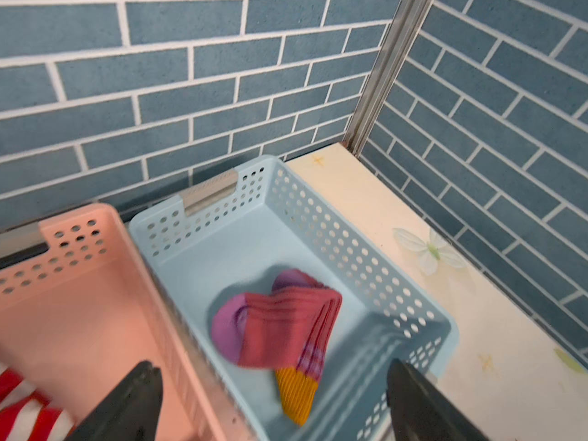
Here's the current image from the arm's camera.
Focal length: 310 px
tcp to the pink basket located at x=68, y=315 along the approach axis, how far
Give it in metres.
0.166 metres

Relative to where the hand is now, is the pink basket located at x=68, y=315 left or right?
left

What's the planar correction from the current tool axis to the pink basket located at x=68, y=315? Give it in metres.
0.214 metres left / 0.163 metres down

